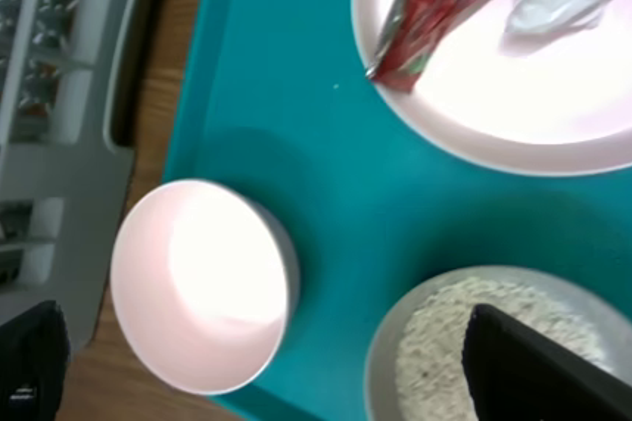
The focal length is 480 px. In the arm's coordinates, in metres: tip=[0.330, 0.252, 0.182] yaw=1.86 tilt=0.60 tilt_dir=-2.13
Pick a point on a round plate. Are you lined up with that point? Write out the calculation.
Round plate: at (578, 105)
Going straight down, the gripper lands at: (403, 219)
Gap right in the image ≈ 0.081 m
Gap up in the image ≈ 0.059 m
Image right, in the arm's axes = (cos(yaw), sin(yaw)) = (cos(1.86), sin(1.86)) = (-0.285, 0.958)
Image up, in the arm's axes = (-sin(yaw), cos(yaw)) = (-0.958, -0.285)
Move = gap right × image right + gap up × image up = 0.081 × (-0.285, 0.958) + 0.059 × (-0.958, -0.285) = (-0.080, 0.061) m
New position = tip + move = (0.330, 0.252) + (-0.080, 0.061) = (0.250, 0.313) m
Length of the move = √((-0.080)² + 0.061²) = 0.101 m
Lined up (within 0.02 m)? 0.101 ≥ 0.02, so no
